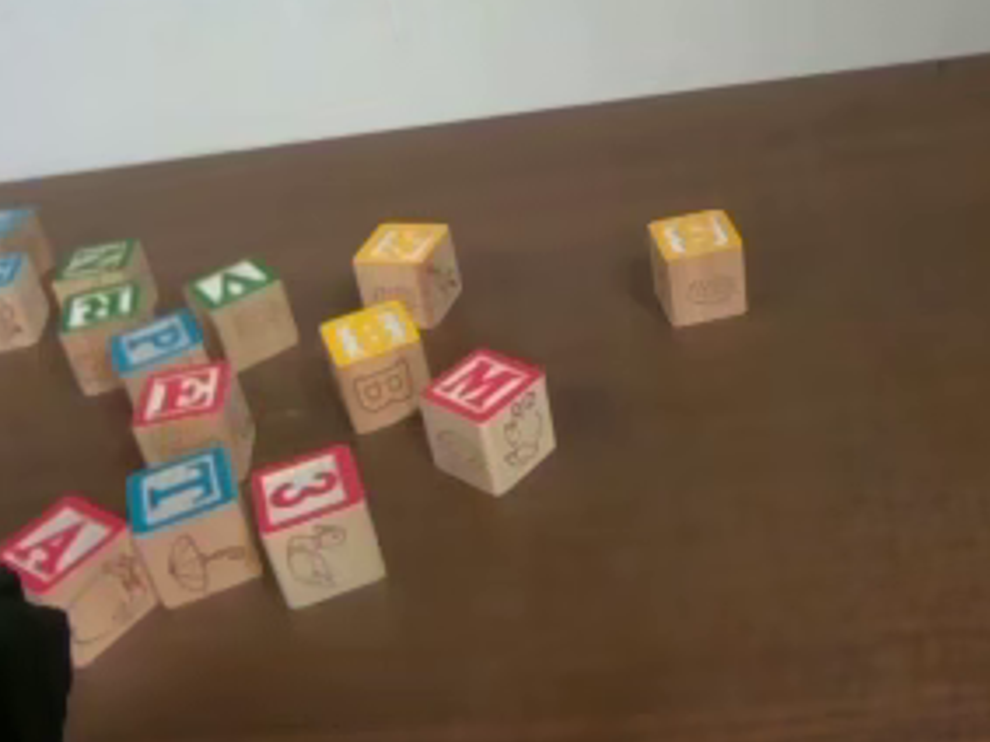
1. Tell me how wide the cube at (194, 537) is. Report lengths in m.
about 0.030 m
